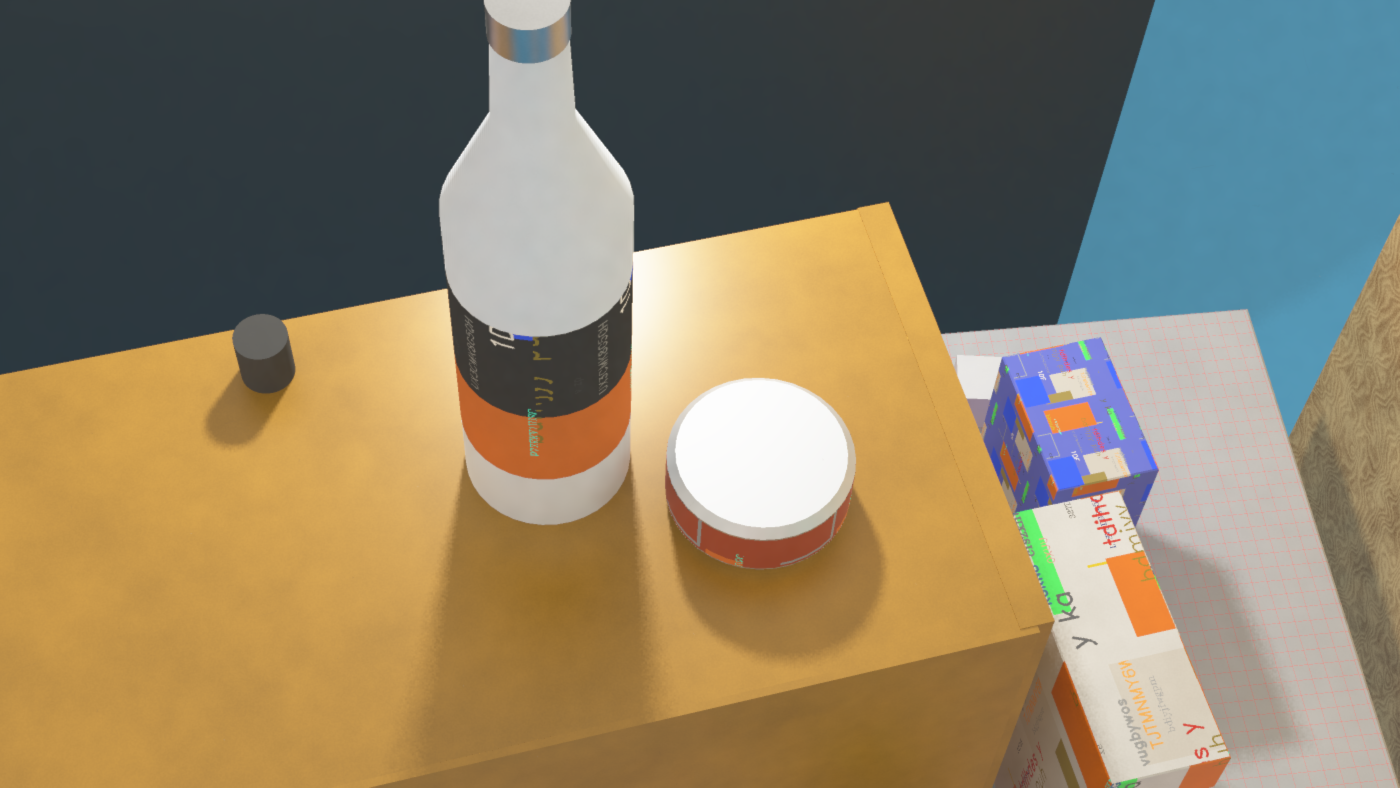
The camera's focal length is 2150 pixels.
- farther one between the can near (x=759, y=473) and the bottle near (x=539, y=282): The can.
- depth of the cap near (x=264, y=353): 38.9 inches.
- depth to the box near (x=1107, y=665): 43.0 inches.
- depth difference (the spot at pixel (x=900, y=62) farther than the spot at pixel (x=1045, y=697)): 20.8 inches.
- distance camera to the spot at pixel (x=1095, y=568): 44.2 inches.
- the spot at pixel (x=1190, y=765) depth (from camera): 41.9 inches.
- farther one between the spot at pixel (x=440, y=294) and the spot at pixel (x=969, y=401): The spot at pixel (x=969, y=401).
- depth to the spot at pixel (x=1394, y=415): 56.9 inches.
